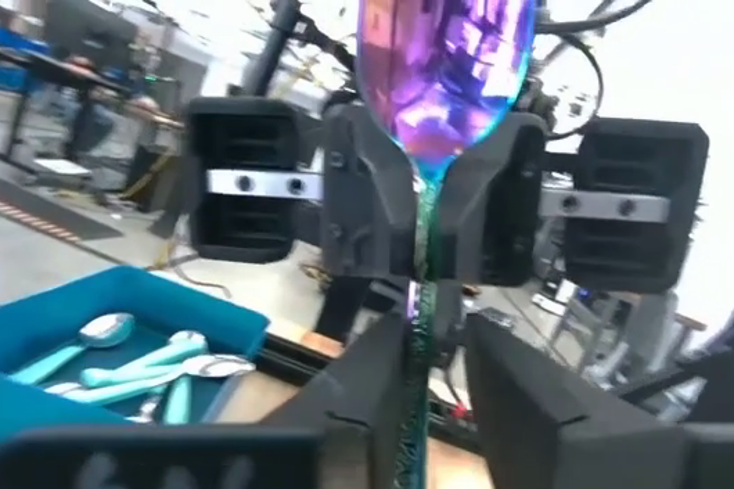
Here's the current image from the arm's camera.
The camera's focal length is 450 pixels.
* **the light blue handle at <61, 355> horizontal side vs hand:** left
* **the blue bin at <6, 337> offset left or right of the jaws:** left: 12.9 in
* **Up/down (gripper camera) from the tool axis to the light blue handle at <61, 355>:** down
